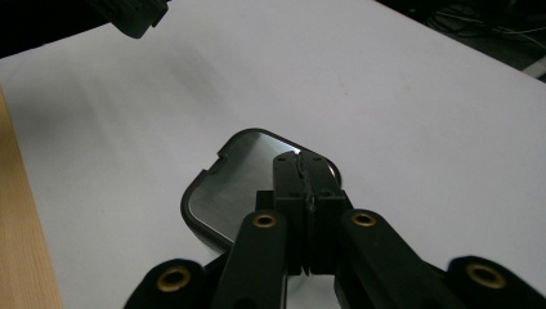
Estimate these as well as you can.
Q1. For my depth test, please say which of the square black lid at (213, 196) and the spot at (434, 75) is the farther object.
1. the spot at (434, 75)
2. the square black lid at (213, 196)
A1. 1

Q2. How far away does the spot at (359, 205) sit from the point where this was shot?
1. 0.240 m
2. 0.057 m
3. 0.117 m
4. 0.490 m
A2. 1

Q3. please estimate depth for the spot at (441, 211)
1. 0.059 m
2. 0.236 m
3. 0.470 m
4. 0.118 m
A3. 2

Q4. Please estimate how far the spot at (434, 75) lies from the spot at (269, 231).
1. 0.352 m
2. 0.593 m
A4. 1

